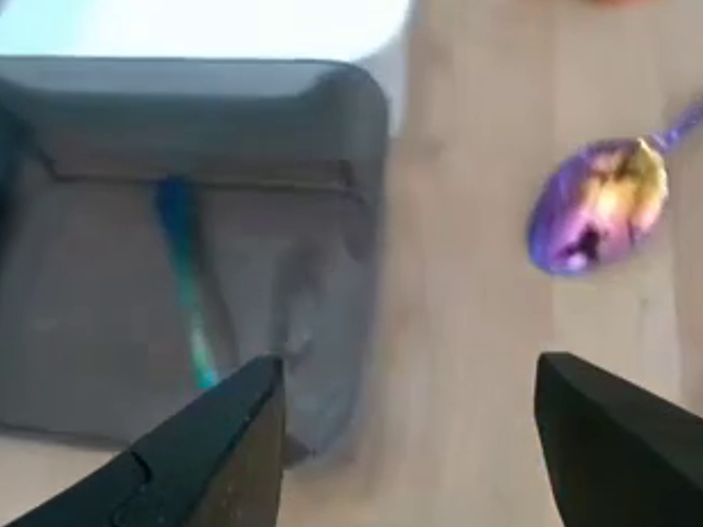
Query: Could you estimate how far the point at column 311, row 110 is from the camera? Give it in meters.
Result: ~0.278 m.
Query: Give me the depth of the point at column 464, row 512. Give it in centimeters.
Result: ~27.2 cm.
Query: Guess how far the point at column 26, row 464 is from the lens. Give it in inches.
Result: ~11.8 in.
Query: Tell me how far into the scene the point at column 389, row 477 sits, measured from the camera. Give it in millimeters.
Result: ~280 mm.
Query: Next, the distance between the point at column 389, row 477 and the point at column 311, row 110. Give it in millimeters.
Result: ~141 mm.
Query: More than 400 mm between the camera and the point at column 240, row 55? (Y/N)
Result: N.
